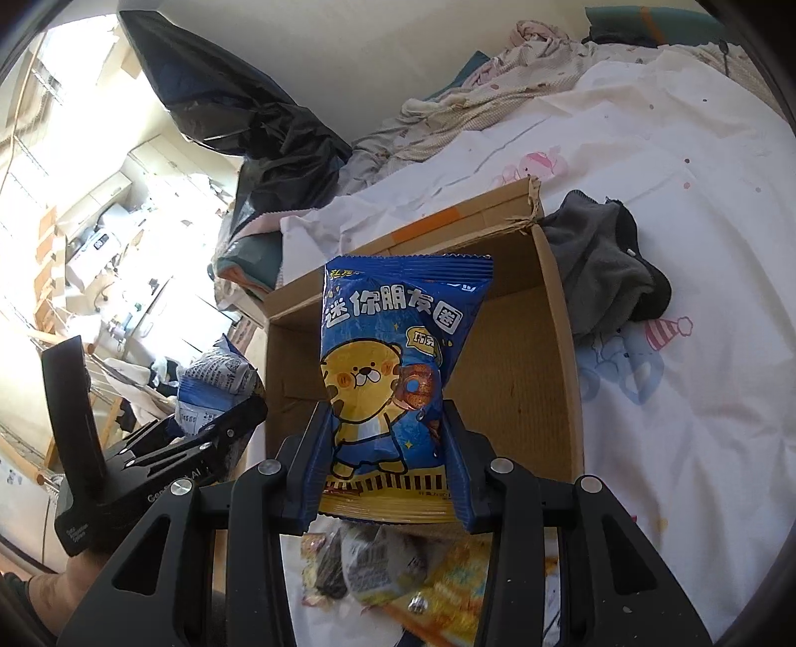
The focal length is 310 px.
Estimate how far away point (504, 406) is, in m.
0.243
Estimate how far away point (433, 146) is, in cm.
74.3
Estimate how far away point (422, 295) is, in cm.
11.4
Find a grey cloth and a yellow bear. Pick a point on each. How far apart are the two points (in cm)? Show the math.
Grey cloth: at (603, 281), depth ≈ 21.0 cm
Yellow bear: at (360, 369), depth ≈ 11.0 cm
Offset in the image plane ≈ 20.1 cm
Depth offset = 21.0 − 11.0 = 10.0 cm
Distance = √(offset in the image plane² + depth offset²) = √(20.1² + 10.0²) = 22.5 cm
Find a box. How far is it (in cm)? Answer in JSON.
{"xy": [512, 387], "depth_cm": 24.3}
